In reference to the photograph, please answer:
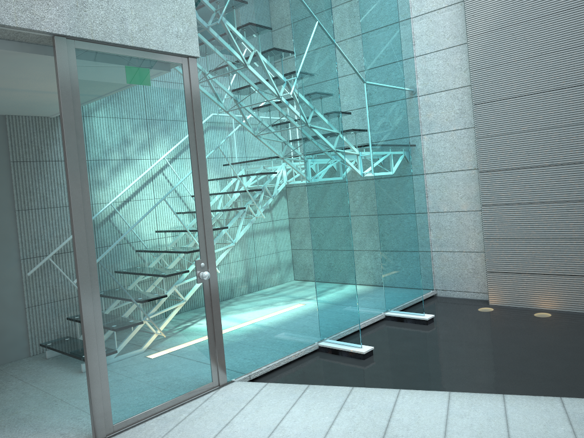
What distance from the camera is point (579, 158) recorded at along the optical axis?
162 inches

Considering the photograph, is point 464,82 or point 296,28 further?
point 464,82

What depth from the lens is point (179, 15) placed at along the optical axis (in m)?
3.03

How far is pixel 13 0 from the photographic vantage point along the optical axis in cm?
234

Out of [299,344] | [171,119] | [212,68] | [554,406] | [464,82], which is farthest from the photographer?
[464,82]

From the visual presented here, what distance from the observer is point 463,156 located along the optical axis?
4954 millimetres

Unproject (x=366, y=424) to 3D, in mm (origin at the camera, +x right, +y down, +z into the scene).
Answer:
(364, 1091, 2472)

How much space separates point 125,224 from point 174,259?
374 millimetres

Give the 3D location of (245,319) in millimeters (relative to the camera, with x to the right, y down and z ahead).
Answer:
(-306, 778, 3327)

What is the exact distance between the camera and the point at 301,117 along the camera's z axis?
151 inches

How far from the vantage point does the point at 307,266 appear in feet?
12.5

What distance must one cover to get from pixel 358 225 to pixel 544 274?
5.49 ft

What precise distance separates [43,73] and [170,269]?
139 centimetres

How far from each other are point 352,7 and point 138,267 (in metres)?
2.98

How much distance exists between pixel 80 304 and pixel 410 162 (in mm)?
2841

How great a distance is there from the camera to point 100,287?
2.61m

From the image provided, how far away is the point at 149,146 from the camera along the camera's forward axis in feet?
9.40

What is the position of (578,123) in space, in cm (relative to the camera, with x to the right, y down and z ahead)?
(233, -63, 411)

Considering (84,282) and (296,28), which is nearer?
(84,282)

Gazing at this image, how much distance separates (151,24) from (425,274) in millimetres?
3588

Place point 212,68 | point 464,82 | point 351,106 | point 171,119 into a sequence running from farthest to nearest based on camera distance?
point 464,82, point 351,106, point 212,68, point 171,119

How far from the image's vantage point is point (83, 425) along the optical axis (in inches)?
109
